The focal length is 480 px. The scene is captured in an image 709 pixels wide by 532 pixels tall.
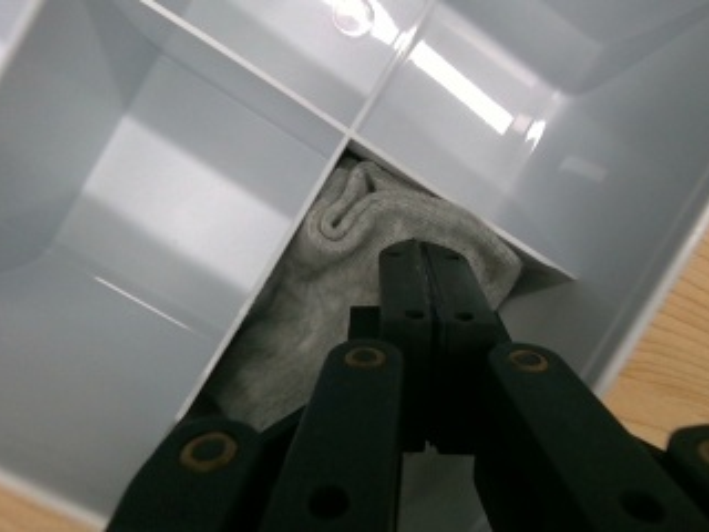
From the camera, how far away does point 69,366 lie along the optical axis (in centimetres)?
11.0

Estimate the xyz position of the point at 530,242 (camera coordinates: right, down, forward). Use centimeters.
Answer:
(5.0, -0.7, 13.5)

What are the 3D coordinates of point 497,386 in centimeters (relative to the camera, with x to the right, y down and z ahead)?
(1.9, 1.6, 6.4)

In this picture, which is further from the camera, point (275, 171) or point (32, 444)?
point (275, 171)

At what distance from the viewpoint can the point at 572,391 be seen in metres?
0.060

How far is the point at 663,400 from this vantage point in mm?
172

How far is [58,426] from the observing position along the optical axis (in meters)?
0.092

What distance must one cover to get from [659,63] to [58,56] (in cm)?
14.4

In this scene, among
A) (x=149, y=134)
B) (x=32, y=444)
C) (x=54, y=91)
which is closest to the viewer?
(x=32, y=444)

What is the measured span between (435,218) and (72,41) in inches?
3.39

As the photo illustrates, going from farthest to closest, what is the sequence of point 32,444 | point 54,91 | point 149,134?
point 149,134
point 54,91
point 32,444

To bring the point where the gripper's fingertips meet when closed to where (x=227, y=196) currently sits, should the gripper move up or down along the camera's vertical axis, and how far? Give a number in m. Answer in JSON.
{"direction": "up", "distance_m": 0.028}

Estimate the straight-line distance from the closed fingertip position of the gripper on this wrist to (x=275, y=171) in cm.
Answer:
6.6

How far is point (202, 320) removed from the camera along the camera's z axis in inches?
6.08

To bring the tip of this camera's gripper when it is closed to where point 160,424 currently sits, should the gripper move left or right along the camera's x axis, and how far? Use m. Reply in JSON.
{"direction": "left", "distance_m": 0.057}

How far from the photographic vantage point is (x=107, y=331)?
130 millimetres

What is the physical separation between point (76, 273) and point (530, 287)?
0.426 ft

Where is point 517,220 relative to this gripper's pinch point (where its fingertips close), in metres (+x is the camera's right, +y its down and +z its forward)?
(0.037, -0.021, 0.038)

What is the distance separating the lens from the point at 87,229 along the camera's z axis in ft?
0.488

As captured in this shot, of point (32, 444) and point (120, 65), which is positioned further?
point (120, 65)

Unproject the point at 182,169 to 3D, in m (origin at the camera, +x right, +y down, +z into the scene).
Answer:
(-0.052, -0.029, 0.149)

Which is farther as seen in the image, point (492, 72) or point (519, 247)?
point (492, 72)

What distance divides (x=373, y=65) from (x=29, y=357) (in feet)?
0.393

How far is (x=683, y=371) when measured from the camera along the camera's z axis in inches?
6.74

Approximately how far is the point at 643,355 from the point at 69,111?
19.4 cm

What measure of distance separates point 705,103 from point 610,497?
0.092 m

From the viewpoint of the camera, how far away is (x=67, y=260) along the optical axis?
0.488 ft
